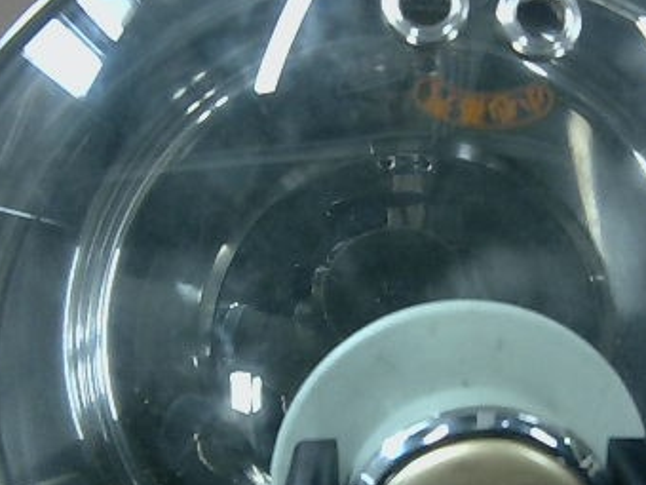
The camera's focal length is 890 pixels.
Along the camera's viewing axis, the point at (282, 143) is 20.6 centimetres out.
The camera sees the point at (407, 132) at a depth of 20.4 centimetres.
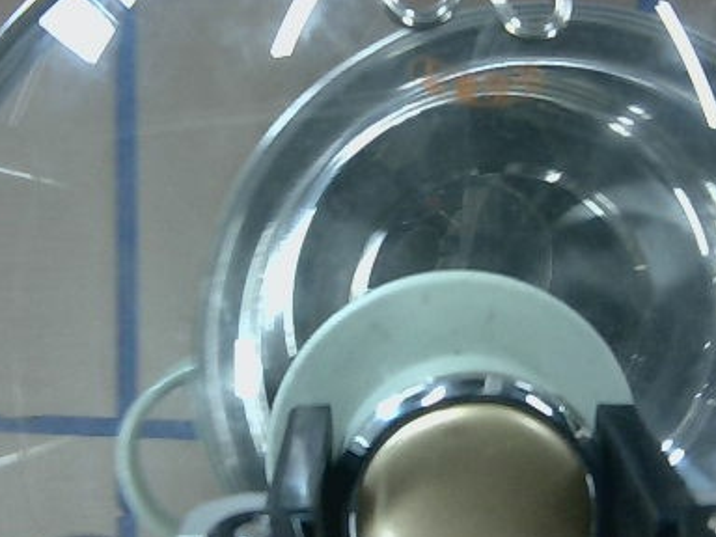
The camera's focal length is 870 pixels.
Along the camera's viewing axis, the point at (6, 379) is 43.0 centimetres out.
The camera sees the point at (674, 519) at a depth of 11.5 centimetres.
